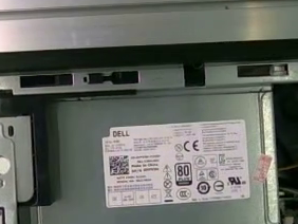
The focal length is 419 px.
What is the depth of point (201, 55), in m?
0.21
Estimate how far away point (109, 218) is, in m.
0.22
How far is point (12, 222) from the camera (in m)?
0.21
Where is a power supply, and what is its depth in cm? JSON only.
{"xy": [155, 175], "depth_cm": 22.2}
